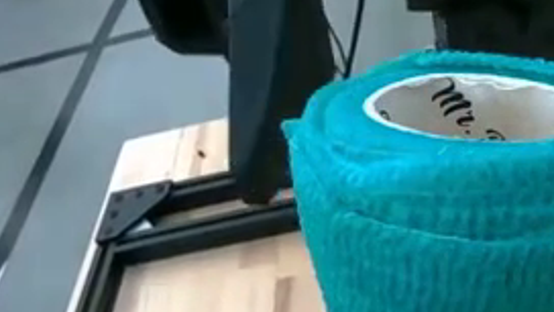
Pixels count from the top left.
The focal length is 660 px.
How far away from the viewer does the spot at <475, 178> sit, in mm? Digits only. 61
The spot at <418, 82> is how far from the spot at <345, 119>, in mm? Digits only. 16
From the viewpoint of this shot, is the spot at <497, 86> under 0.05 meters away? no
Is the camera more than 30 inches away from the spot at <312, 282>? no
